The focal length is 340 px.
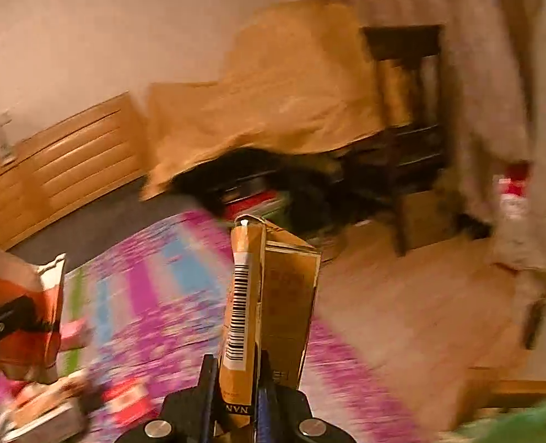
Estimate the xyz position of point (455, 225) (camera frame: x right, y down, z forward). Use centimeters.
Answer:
(88.6, -1.0, 148.0)

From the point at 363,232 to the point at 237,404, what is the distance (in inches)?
66.31

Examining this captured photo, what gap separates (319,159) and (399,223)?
484mm

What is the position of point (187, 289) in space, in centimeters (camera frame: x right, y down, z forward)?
(-17.8, 14.0, 68.0)

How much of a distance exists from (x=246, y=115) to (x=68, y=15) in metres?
1.366

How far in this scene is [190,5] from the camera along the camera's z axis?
1831 millimetres

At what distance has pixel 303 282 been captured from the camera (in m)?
0.118

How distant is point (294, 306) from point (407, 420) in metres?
0.331

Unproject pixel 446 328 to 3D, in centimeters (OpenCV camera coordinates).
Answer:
(60.5, 34.1, 101.6)

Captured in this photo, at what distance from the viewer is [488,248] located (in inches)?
51.82

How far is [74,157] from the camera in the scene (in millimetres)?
1748

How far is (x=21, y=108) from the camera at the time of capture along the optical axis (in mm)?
1564

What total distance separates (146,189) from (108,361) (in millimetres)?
1116

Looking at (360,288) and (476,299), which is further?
(360,288)

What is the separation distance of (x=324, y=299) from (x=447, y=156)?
87.7 cm

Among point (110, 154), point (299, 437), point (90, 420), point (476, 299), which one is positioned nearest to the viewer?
point (299, 437)

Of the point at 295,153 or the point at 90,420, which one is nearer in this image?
the point at 90,420

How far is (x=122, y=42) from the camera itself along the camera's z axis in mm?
1734

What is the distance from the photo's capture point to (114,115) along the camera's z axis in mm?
1810

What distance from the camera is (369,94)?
1397mm

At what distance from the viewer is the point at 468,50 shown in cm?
94.5

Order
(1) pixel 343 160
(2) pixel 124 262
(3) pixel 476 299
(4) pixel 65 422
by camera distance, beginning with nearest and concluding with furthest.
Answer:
(4) pixel 65 422 → (2) pixel 124 262 → (3) pixel 476 299 → (1) pixel 343 160
